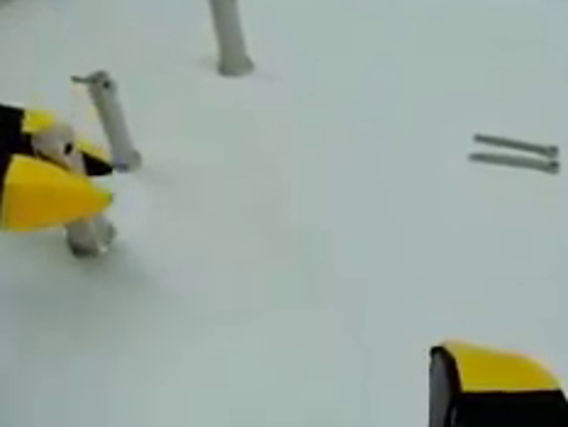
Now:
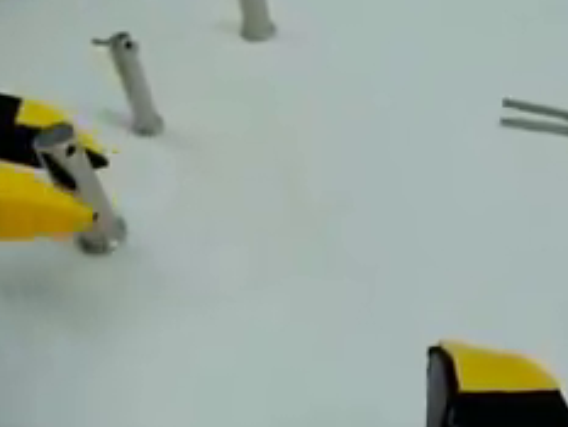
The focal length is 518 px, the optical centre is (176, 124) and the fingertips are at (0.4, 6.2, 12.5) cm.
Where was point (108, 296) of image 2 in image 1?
[99, 311]
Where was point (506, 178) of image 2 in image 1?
[480, 207]
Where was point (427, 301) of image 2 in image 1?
[410, 314]
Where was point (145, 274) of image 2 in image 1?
[133, 292]
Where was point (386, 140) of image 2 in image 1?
[360, 173]
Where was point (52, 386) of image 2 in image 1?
[45, 396]
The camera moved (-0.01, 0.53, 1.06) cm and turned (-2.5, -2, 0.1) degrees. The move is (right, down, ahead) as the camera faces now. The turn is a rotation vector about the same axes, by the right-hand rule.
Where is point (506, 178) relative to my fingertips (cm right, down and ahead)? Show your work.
In image 1: (480, 207)
Lens distortion: too large to triangulate
Estimated depth ≈ 20.7 cm
Right of the camera ≈ 15.5 cm
Down from the camera ≈ 2.6 cm
From the fingertips = (right, down, depth) - fingertips = (15.5, 2.6, 20.7) - (0.4, 6.2, 12.5) = (15.1, -3.6, 8.2) cm
Between the fingers? no
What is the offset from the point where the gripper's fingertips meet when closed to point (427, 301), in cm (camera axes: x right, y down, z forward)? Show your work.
In image 1: (410, 314)
Lens distortion: too large to triangulate
Estimated depth ≈ 17.3 cm
Right of the camera ≈ 9.6 cm
Down from the camera ≈ 6.8 cm
From the fingertips = (right, down, depth) - fingertips = (9.6, 6.8, 17.3) - (0.4, 6.2, 12.5) = (9.2, 0.6, 4.8) cm
Between the fingers? no
